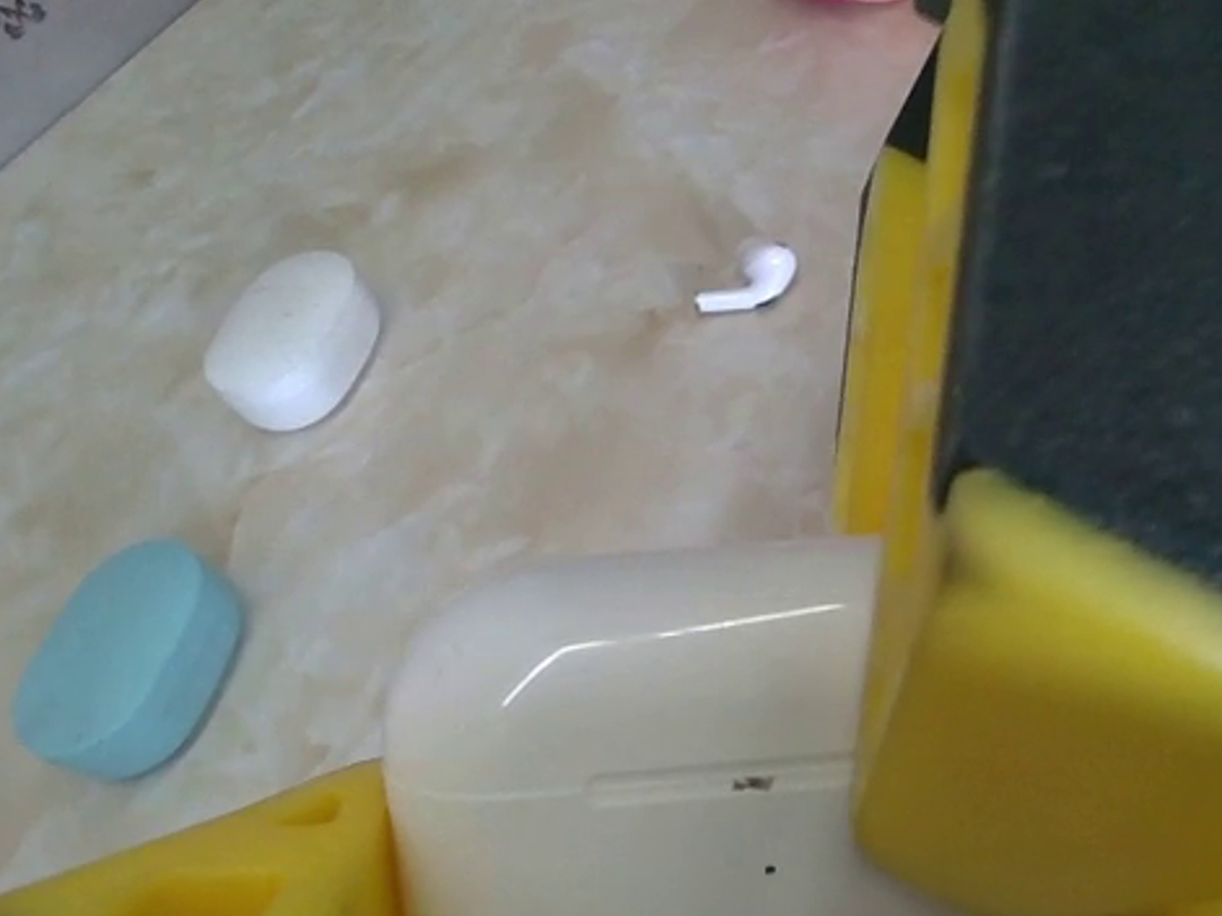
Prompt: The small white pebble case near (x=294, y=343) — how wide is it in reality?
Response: approx. 0.055 m

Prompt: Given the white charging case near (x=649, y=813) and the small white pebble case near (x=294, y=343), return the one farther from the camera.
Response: the small white pebble case

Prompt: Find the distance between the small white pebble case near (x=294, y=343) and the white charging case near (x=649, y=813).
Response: approx. 0.269 m

